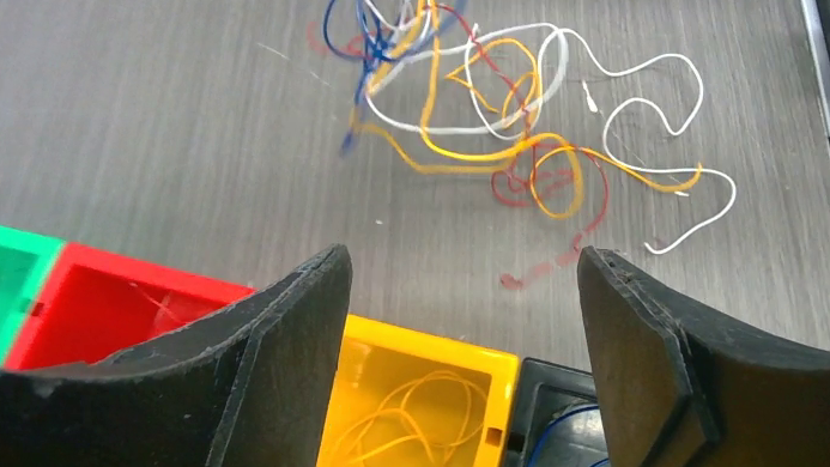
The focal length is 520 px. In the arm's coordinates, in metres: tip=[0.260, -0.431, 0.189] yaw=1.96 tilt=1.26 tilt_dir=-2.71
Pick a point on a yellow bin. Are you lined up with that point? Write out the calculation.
Yellow bin: pixel (424, 386)
Going straight down, the gripper lands at: (511, 333)
Gap right in the picture ≈ -0.051 m
Gap up in the picture ≈ -0.030 m
Picture right, in the arm's axes = (cos(yaw), sin(yaw)) = (cos(1.96), sin(1.96)) = (-0.379, 0.925)
Picture up, in the arm's axes = (-sin(yaw), cos(yaw)) = (-0.925, -0.379)
Move = gap right × picture right + gap up × picture up = -0.051 × (-0.379, 0.925) + (-0.030) × (-0.925, -0.379) = (0.047, -0.036) m
Target = tip + move = (0.260, -0.431) + (0.047, -0.036) = (0.307, -0.467) m
Length of the move = √(0.047² + (-0.036)²) = 0.059 m
Lined up (within 0.02 m)? 0.059 ≥ 0.02, so no
